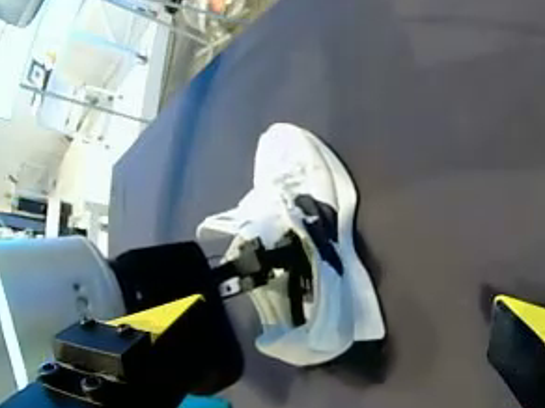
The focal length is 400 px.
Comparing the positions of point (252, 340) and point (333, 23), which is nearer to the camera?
point (333, 23)

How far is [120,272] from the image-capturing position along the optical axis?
0.24 m

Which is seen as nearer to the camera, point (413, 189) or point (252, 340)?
point (413, 189)

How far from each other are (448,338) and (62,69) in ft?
14.09

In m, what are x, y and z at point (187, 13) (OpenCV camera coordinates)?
(-0.796, -1.596, 3.084)

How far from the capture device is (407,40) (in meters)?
0.40

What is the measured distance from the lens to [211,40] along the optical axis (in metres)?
2.60

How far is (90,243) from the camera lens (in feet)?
0.73

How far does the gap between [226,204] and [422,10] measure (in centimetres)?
41.4

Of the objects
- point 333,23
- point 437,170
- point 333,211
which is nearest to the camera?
point 437,170

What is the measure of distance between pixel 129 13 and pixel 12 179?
4726 millimetres

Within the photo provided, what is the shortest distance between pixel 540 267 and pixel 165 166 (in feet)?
2.54

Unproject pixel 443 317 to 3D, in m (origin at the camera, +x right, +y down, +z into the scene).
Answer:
(0.152, 0.110, 0.330)

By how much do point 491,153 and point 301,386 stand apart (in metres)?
0.35

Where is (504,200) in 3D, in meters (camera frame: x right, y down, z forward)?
(0.198, 0.001, 0.298)

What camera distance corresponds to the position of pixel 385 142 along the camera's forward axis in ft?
1.34

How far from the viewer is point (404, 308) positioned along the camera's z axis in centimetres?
36.5

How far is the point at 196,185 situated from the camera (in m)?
0.73

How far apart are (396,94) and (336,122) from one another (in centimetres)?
8.9

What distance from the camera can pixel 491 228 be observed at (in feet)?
1.00

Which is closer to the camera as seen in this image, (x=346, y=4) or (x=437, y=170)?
(x=437, y=170)

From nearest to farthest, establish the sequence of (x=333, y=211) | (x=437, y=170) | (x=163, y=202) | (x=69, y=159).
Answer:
(x=437, y=170) → (x=333, y=211) → (x=163, y=202) → (x=69, y=159)

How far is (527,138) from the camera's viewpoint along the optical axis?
0.938ft
